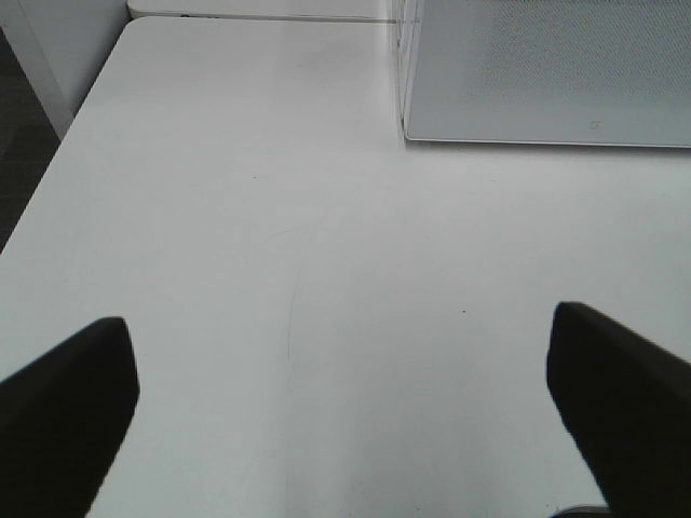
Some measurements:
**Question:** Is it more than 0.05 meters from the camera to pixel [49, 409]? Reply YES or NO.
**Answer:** YES

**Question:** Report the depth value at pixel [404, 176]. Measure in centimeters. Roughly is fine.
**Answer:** 51 centimeters

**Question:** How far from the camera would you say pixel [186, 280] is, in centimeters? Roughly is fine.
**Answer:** 43 centimeters

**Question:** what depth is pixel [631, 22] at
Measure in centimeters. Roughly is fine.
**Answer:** 43 centimeters

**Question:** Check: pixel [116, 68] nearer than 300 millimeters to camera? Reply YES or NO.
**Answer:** NO

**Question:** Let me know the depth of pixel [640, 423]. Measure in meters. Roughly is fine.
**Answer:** 0.09 meters

